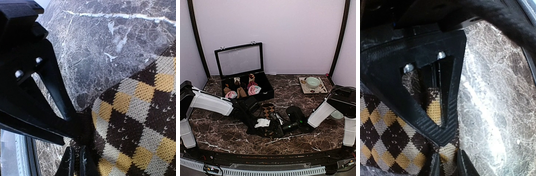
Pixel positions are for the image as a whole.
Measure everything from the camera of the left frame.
tip-to-brown checked sock located at (x=146, y=110) offset - right by 1.6 in, up by 1.9 in and back by 0.3 in
